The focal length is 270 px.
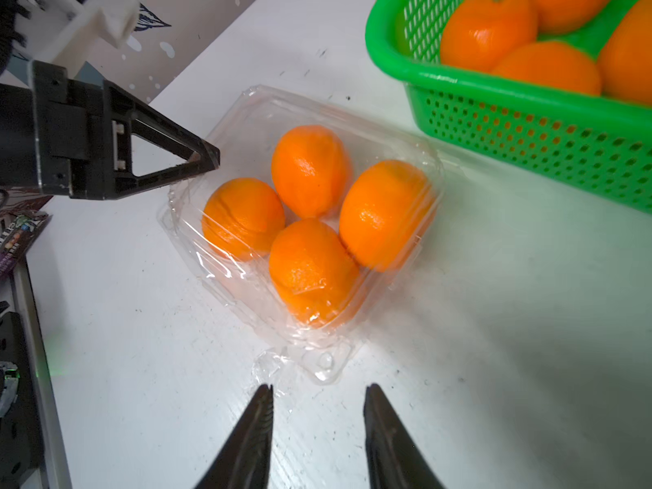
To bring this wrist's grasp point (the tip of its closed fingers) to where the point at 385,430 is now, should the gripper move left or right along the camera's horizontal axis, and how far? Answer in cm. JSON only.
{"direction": "right", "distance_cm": 1.8}

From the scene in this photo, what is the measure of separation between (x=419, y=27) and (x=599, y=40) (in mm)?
164

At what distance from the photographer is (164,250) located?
316 millimetres

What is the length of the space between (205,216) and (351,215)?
126 mm

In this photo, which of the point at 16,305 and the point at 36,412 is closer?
the point at 36,412

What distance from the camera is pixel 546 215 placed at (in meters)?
0.214

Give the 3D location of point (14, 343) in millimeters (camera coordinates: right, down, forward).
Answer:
(-370, 110, 313)

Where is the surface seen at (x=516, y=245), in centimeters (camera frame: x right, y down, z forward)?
(14.4, 0.0, 21.2)

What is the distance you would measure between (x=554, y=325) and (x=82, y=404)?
418 millimetres

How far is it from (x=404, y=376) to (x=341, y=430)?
0.191ft

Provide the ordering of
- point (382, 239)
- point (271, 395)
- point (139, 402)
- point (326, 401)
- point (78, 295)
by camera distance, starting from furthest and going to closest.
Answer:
point (78, 295) > point (139, 402) > point (326, 401) > point (382, 239) > point (271, 395)

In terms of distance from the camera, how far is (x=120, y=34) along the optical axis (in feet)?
0.609

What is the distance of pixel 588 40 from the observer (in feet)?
0.831

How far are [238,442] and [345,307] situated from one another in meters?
0.131

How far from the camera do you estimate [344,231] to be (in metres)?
0.195

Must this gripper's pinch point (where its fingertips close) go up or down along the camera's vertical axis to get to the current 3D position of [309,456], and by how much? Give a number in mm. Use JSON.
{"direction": "down", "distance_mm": 92}

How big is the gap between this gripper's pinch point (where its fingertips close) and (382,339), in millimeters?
128

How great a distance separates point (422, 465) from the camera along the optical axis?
0.064m

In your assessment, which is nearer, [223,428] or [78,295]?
[223,428]

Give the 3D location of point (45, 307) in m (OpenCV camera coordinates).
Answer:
(-0.359, 0.075, 0.338)

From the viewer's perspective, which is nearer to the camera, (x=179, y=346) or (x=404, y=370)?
(x=404, y=370)

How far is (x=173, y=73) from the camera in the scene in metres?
0.514

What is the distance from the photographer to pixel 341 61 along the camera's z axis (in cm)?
35.2

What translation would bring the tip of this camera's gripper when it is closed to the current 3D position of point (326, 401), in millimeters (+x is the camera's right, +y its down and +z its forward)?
(3, 61, 112)

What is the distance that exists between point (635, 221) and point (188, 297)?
373 mm

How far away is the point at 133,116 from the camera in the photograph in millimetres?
171

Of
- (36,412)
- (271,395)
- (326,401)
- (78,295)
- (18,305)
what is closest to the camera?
(271,395)
